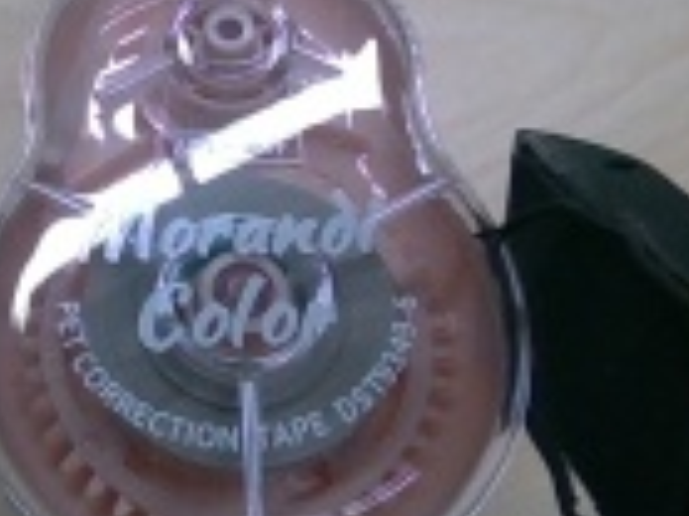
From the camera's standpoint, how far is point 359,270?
0.264 feet

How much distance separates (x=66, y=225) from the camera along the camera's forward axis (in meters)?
0.081

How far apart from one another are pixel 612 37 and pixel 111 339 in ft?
0.418

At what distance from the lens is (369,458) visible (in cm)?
8.1

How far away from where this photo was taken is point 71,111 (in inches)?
3.43

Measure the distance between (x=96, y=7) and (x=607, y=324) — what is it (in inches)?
2.00

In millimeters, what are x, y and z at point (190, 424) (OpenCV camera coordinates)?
(-11, 12, 77)

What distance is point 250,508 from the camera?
7.9 cm

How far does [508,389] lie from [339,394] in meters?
0.014

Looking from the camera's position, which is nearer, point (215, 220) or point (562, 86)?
point (215, 220)

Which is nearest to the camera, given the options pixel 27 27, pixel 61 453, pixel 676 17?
pixel 61 453

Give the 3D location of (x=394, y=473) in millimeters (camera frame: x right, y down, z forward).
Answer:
(3, 16, 82)

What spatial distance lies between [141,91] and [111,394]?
0.025 metres

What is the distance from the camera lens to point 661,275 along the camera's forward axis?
3.29 inches

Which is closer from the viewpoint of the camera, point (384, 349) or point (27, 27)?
point (384, 349)

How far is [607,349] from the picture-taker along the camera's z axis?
0.091m

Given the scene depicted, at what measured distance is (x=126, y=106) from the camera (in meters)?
0.086

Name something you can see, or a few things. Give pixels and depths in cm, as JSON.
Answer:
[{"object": "pink correction tape dispenser", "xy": [240, 280], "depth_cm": 7.9}]
